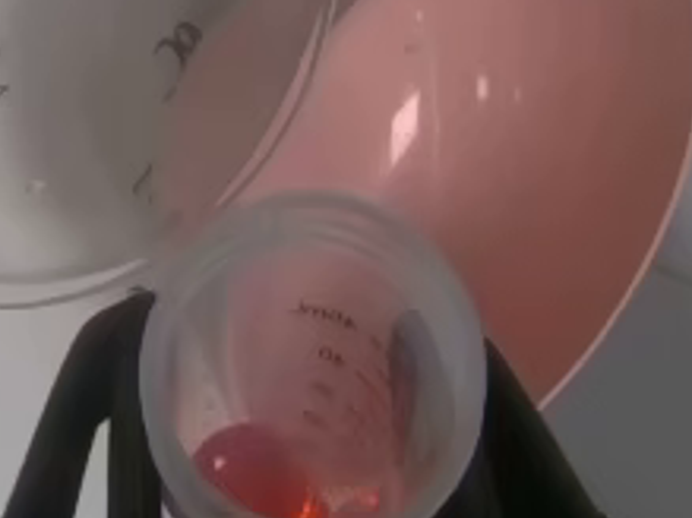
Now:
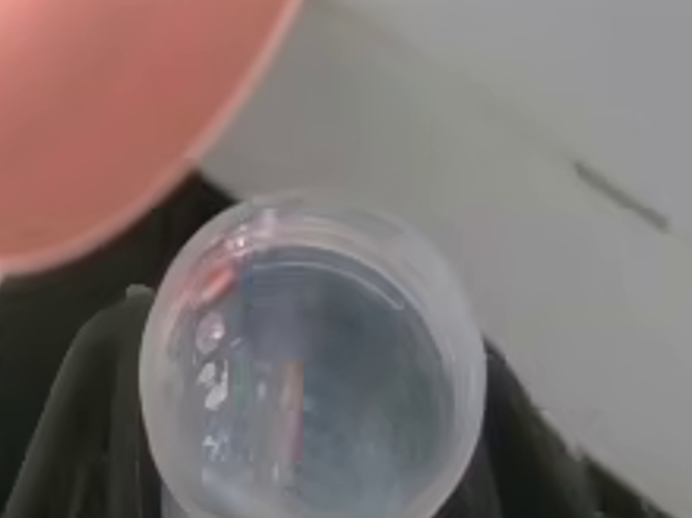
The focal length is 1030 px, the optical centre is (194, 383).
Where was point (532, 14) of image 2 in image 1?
out of view
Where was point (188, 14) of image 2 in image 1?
[540, 249]
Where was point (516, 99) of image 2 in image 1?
out of view
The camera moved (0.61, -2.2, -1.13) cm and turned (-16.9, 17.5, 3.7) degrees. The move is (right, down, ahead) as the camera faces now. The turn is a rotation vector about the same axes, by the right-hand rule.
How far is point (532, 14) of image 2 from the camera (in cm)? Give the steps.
Match in image 1: out of view, so can't triangulate
Estimated depth ≈ 36.1 cm
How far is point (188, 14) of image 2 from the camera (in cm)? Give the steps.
Match in image 1: (540, 249)
Lens distortion: small
With the camera's turn undone = (540, 249) rotated by (16.9, -17.5, -3.7) degrees = (207, -81)
Disparity in y = -81 - 14 = -95 px
Pixels from centre = -81 - 383 = -464 px
Depth = (focal length × move down - pixels from centre × move ahead) / disparity = (1030 × (-2.2) - (-464) × (-1.13)) / (-95) = (-2266 - 524.32) / (-95) = -2790.32 / (-95) = 29.4 cm
